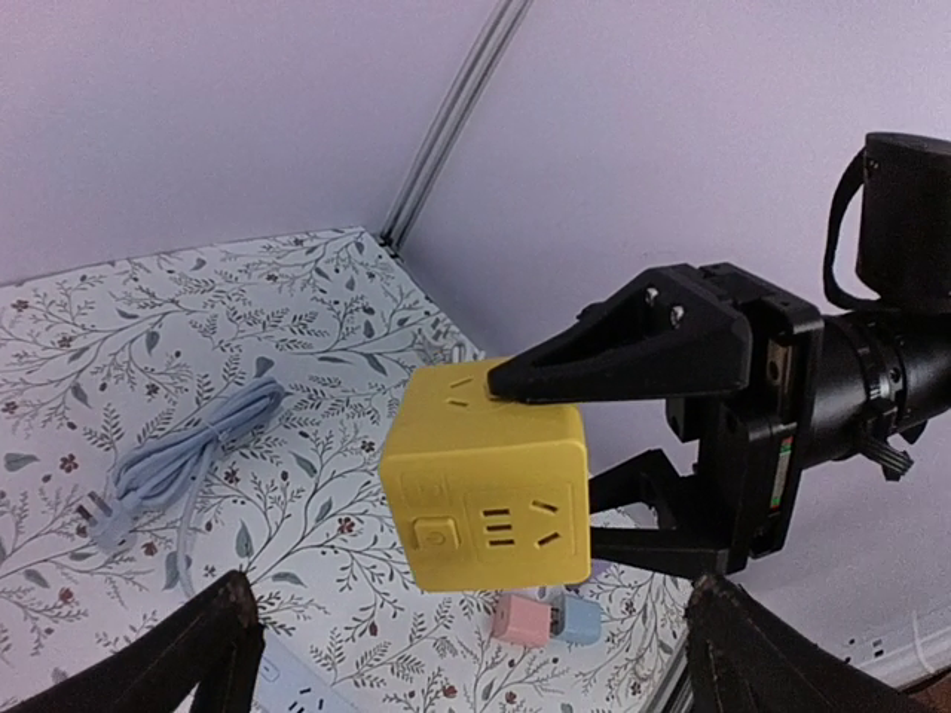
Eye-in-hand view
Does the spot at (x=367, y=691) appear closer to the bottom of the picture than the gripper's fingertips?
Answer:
Yes.
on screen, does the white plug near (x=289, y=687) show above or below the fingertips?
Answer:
The white plug near (x=289, y=687) appears below the fingertips in the photo.
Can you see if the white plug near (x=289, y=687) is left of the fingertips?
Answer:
Yes.
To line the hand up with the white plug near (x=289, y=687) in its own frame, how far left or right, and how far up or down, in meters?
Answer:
It's 0.121m left and 0.230m down in the gripper's frame.
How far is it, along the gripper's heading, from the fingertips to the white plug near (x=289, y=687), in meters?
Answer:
0.088m from the fingertips.
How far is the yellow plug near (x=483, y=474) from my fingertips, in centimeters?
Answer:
Around 4.8cm, I'd say.
